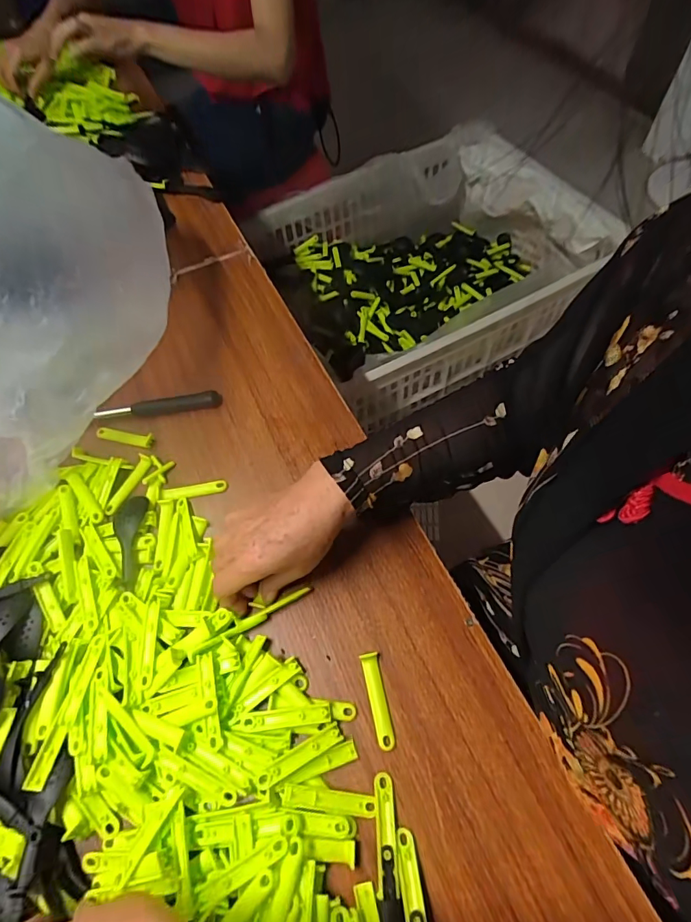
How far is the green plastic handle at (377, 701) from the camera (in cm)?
40.6
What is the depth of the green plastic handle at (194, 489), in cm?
51.8
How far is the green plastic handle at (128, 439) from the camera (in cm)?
55.8
